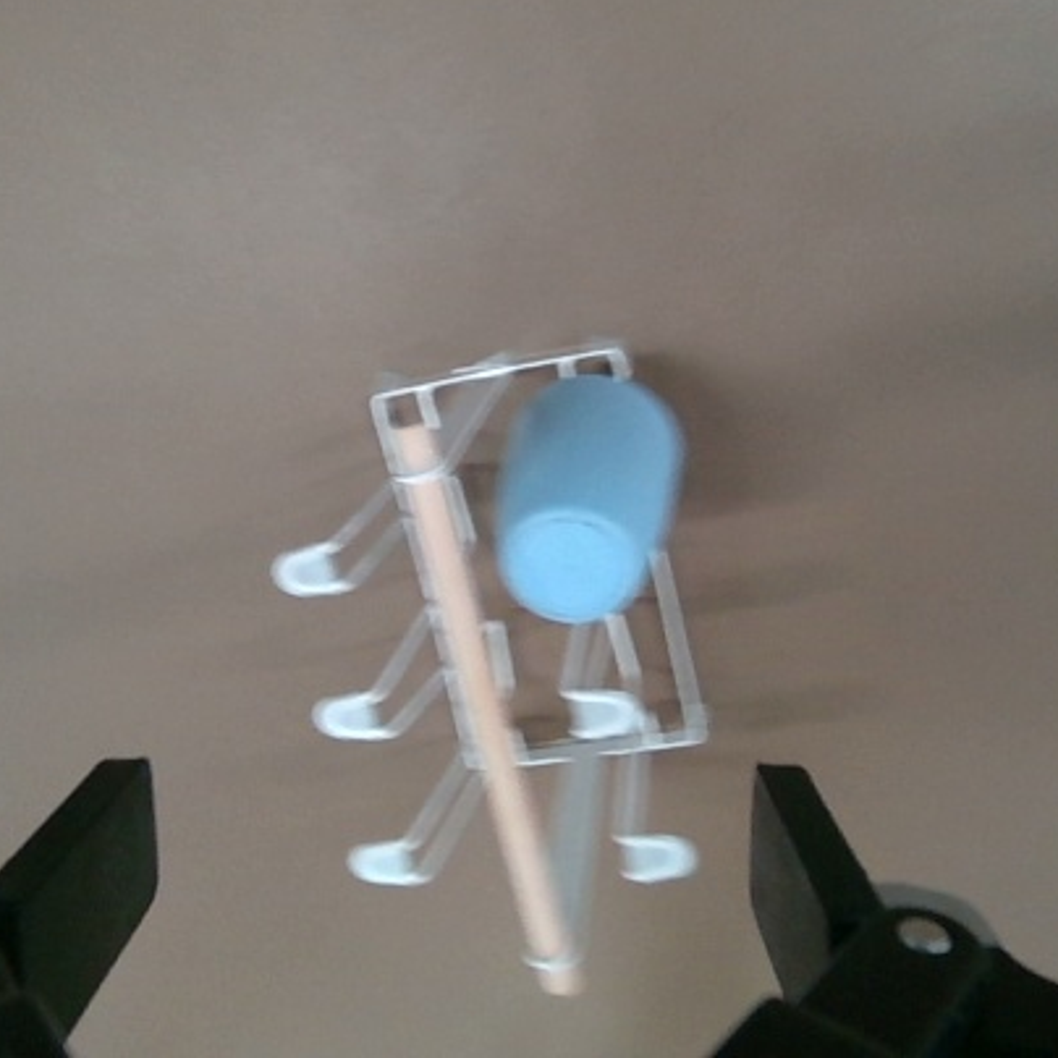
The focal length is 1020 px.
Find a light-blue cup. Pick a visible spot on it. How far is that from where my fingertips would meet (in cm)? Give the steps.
Where the fingertips would meet: pixel (452, 824), depth ≈ 16.4 cm
Light-blue cup: pixel (593, 467), depth ≈ 40.0 cm
Ahead = object depth − fingertip depth = 40.0 − 16.4 = 23.6 cm
Right of the fingertips ≈ 4.1 cm
Down from the fingertips ≈ -5.2 cm
Distance = √(ahead² + right² + down²) = √(23.6² + 4.1² + (-5.2)²) = 24.5 cm
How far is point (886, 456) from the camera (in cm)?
51.8
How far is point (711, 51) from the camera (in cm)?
47.8
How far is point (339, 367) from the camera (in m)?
0.549
